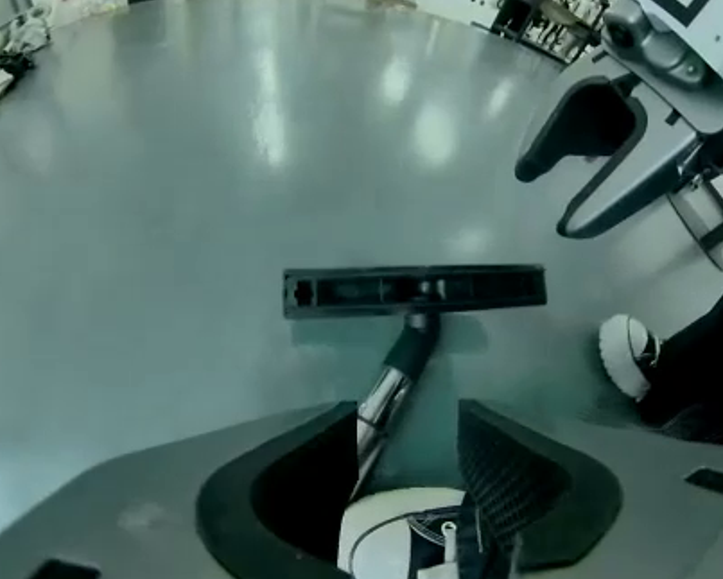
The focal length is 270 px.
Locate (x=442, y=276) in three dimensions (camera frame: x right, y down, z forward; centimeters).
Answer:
(7.3, -1.1, 24.0)

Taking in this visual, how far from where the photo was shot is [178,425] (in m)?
0.206

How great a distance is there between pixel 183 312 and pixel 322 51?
0.783 m

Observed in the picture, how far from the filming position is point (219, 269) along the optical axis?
27.9 cm

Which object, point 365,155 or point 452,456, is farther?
point 365,155

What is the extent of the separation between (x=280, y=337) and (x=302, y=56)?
73.6 centimetres

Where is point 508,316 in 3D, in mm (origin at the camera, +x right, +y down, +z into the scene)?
(176, 35, 297)

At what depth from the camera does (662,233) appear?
1.582ft

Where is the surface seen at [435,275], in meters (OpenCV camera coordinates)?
(0.066, -0.013, 0.239)

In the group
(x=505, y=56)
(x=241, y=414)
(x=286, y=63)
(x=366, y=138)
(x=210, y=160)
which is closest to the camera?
(x=241, y=414)

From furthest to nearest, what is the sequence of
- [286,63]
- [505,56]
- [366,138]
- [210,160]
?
[505,56] > [286,63] > [366,138] > [210,160]

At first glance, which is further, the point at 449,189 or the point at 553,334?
the point at 449,189

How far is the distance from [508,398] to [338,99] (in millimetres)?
588

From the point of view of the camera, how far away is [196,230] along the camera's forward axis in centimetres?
29.7

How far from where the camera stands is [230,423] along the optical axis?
21.5 cm

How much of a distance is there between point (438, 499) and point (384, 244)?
0.269m

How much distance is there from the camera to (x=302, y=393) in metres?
0.234

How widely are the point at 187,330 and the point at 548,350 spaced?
395 mm

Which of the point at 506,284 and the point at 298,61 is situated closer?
the point at 506,284

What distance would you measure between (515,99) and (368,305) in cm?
93.3

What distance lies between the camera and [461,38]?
1099 mm

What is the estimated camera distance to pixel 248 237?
0.302 metres

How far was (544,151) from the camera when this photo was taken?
15.5cm
